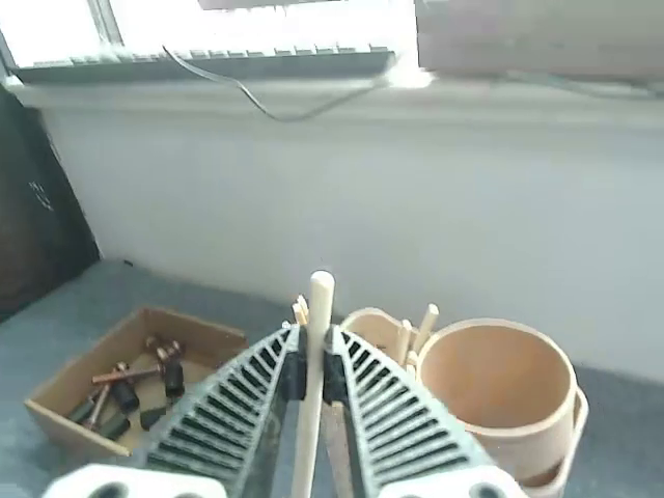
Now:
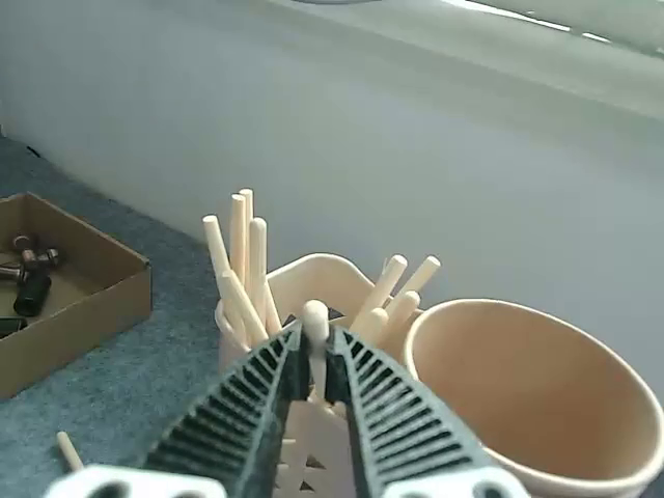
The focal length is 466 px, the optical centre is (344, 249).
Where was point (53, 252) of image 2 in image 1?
[176, 344]
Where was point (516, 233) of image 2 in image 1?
[517, 232]
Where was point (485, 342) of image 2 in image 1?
[478, 350]
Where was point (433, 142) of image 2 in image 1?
[428, 181]
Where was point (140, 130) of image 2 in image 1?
[206, 228]
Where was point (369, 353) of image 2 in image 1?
on the gripper
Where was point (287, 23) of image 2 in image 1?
[291, 125]
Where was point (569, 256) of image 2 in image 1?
[565, 238]
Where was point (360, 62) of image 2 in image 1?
[354, 138]
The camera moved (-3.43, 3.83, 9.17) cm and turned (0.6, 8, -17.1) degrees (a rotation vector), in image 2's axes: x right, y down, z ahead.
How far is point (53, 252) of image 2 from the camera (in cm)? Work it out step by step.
Match in image 1: (176, 344)
Lens distortion: small
With the camera's turn undone = (176, 344) rotated by (-0.6, -8, 17.1) degrees = (75, 288)
Shift in y = 288 - 252 = 36 px
Pixels from centre = 288 - 249 = 39 px
Depth = (focal length × move down - pixels from centre × move ahead) / shift = (466 × 3.83 - 39 × 9.17) / 36 = (1784.78 - 357.63) / 36 = 1427.15 / 36 = 39.6 cm
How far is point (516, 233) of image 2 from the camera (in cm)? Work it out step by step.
Match in image 1: (517, 232)
Lens distortion: small
With the camera's turn undone = (517, 232) rotated by (-0.6, -8, 17.1) degrees = (444, 278)
Shift in x = 444 - 516 = -72 px
Pixels from centre = 444 - 344 = 100 px
Depth = (focal length × move right - pixels from centre × move ahead) / shift = (466 × (-3.43) - 100 × 9.17) / (-72) = (-1598.38 - 917) / (-72) = -2515.38 / (-72) = 34.9 cm
